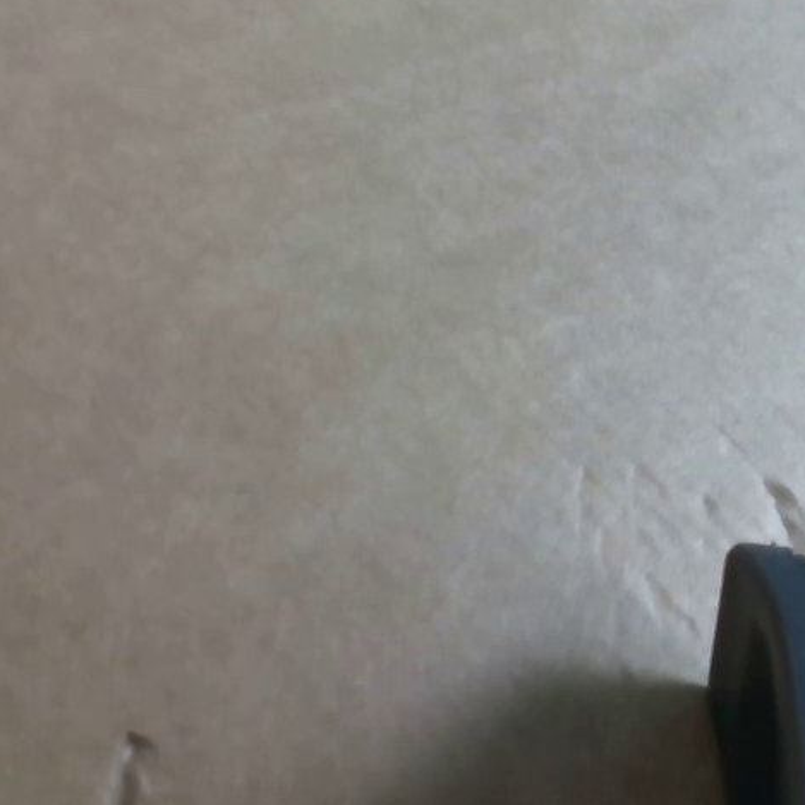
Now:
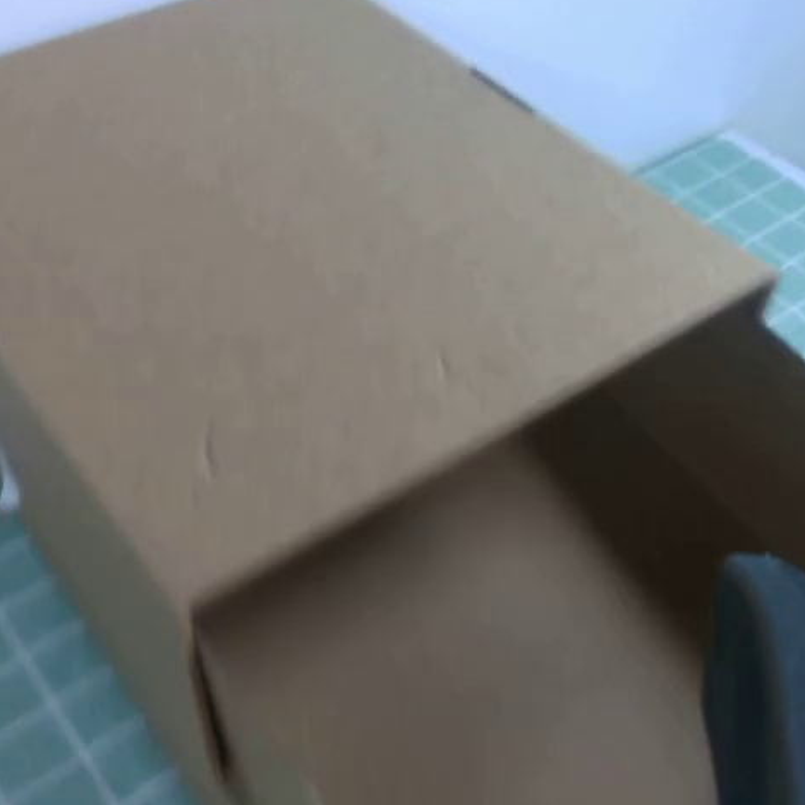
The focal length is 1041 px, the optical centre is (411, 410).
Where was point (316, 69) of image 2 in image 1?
out of view
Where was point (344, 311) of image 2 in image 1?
[399, 316]
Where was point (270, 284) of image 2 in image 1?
[188, 208]
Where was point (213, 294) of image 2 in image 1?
[20, 219]
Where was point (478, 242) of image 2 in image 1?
[669, 164]
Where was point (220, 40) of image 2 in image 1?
out of view
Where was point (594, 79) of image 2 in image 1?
out of view
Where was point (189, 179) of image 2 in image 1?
out of view
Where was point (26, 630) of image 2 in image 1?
out of view
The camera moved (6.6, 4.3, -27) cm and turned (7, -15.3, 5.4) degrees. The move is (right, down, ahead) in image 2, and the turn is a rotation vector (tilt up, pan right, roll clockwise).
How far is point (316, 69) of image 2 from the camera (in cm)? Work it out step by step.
Same point in image 1: out of view, so can't triangulate
Estimated depth ≈ 53.6 cm
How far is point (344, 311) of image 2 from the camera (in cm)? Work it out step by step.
Same point in image 1: (399, 316)
Lens distortion: small
Corrected for the turn = (399, 316) rotated by (-7, 15.3, -5.4) degrees = (679, 431)
Shift in x = 679 − 344 = 335 px
Pixels from centre = 679 − 411 = 268 px
Depth = (focal length × move right − pixels from centre × move ahead) / shift = (1041 × 6.6 − 268 × (-27)) / 335 = (6870.6 − (-7236)) / 335 = 14106.6 / 335 = 42.1 cm
